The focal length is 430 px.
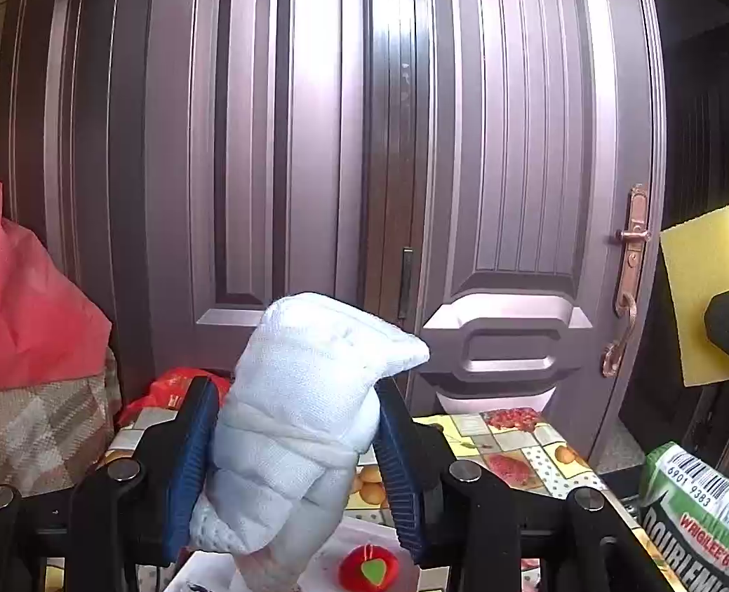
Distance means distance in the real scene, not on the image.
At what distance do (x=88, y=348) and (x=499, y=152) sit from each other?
94.8cm

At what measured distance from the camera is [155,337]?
0.967 m

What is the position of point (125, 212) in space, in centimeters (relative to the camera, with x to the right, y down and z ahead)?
(-48.5, -17.4, 78.1)

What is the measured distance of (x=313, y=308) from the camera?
11.0 centimetres

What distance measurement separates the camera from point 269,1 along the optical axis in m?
0.782

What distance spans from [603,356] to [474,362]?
1.422ft

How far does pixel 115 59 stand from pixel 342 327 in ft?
2.771

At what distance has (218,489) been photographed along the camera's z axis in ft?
0.284

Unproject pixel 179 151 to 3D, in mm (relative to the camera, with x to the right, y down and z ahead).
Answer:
(-398, -321, 854)

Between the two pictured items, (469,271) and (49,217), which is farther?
(469,271)

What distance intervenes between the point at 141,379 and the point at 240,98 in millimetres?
687

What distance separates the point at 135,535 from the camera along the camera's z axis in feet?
0.194

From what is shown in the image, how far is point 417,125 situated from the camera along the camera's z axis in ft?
2.554

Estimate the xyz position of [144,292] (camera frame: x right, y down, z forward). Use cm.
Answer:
(-50.6, -0.6, 91.3)

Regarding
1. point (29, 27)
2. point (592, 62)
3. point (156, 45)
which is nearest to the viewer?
point (29, 27)

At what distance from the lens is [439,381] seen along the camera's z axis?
3.593 ft

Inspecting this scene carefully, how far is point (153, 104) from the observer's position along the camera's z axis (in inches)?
32.03

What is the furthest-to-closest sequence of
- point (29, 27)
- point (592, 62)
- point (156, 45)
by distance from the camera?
1. point (592, 62)
2. point (156, 45)
3. point (29, 27)

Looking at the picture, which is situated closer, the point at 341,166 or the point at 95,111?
the point at 95,111

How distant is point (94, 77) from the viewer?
624 millimetres

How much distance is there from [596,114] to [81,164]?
1206 millimetres

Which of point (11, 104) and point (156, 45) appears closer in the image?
point (11, 104)

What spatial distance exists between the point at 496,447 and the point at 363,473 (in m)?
0.263
